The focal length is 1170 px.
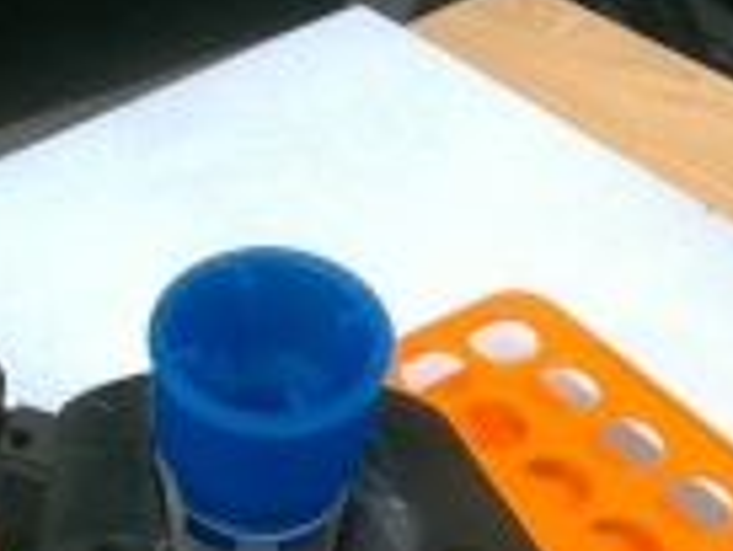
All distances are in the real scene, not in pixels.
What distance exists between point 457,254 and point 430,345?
10.9 centimetres

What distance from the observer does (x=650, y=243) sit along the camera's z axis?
43.3 centimetres

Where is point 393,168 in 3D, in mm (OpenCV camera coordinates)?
(8, -40, 468)

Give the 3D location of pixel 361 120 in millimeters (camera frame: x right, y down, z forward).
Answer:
(-5, -62, 494)

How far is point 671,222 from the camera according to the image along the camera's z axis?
1.450ft

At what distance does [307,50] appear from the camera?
1.761ft

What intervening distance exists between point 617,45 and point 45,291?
0.296 meters

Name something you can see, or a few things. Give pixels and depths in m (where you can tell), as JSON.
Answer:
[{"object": "orange rack", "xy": [655, 500], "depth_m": 0.284}, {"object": "blue cap", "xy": [270, 387]}]

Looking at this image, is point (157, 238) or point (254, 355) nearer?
point (254, 355)

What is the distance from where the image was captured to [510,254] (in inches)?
16.87

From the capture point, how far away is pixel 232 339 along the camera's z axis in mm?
72

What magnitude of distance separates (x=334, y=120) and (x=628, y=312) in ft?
0.501

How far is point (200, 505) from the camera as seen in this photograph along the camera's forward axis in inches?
2.88

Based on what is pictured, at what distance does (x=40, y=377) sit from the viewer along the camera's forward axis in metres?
0.379

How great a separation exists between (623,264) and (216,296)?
0.366m

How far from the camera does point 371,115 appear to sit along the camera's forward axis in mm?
496
